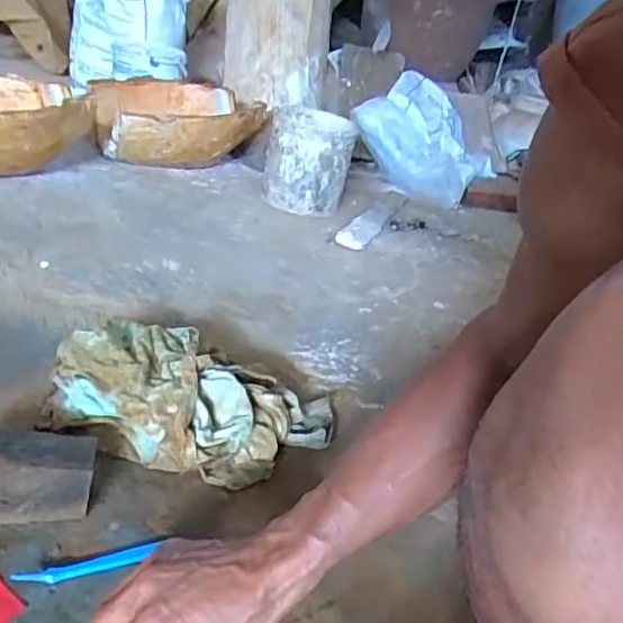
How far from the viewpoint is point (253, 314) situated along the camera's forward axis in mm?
921

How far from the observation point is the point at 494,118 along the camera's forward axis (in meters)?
1.840

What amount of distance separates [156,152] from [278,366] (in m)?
0.651

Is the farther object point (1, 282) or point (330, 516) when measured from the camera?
point (1, 282)

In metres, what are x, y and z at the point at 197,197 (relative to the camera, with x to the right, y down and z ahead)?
(-0.225, -0.225, 1.241)

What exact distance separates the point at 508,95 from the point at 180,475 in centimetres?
173.9

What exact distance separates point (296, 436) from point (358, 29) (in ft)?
5.139

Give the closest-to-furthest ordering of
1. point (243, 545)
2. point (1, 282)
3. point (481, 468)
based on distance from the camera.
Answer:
point (481, 468) → point (243, 545) → point (1, 282)

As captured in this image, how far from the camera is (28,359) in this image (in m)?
0.731

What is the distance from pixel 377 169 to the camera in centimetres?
157.9

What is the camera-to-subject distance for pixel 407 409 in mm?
442

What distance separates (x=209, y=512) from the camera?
1.965 feet

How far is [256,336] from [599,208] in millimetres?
676

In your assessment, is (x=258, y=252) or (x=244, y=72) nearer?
(x=258, y=252)

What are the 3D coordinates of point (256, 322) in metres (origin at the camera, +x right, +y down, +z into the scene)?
(-0.079, 0.015, 0.906)

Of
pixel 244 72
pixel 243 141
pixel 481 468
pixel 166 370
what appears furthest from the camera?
pixel 244 72

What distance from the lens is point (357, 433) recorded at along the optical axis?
2.508ft

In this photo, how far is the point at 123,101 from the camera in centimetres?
132.8

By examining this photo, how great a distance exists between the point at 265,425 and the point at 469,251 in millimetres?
767

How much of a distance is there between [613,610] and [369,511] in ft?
1.018

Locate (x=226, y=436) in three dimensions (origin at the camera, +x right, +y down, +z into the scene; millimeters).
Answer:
(-83, 122, 614)

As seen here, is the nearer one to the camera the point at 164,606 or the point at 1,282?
the point at 164,606

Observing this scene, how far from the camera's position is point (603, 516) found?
12.9cm
